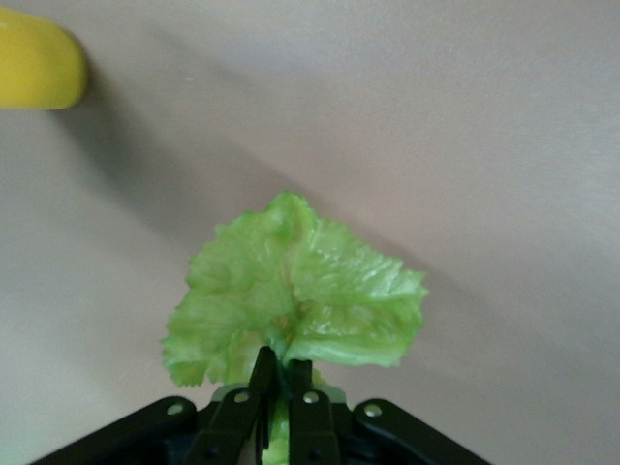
| estimated depth of the yellow squeeze bottle | 188 mm. |
| the lettuce aperture needed | 93 mm. |
| depth of the lettuce | 151 mm. |
| d(the lettuce seen at (285, 280), the yellow squeeze bottle seen at (44, 70)) | 165 mm. |
